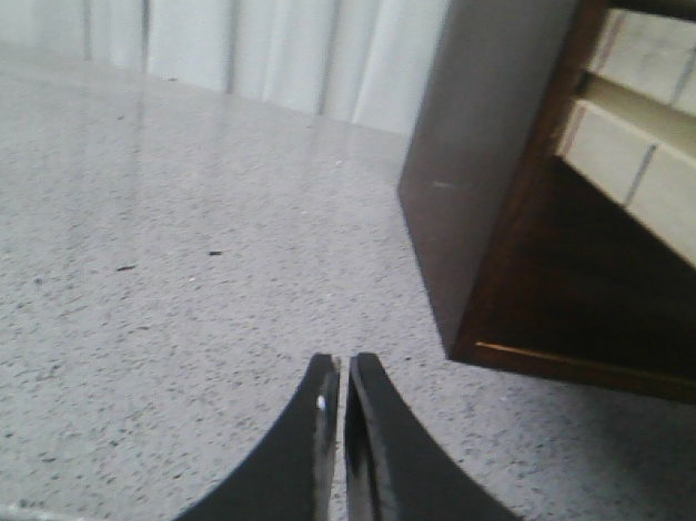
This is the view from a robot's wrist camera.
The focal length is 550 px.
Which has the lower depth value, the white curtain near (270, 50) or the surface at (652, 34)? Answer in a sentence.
In the depth comparison of the white curtain near (270, 50) and the surface at (652, 34), the closer one is the surface at (652, 34).
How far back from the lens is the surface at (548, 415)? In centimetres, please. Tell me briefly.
The depth of the surface at (548, 415) is 26.6 centimetres.
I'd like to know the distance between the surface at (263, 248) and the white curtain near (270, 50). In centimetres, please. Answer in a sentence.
The estimated distance from the white curtain near (270, 50) to the surface at (263, 248) is 45.4 centimetres.
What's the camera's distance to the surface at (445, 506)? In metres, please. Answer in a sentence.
The z-distance from the camera to the surface at (445, 506) is 0.065 metres.
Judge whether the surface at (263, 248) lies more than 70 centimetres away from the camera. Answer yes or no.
no
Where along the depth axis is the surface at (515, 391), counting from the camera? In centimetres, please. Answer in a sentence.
From the lens, the surface at (515, 391) is about 27.6 centimetres away.
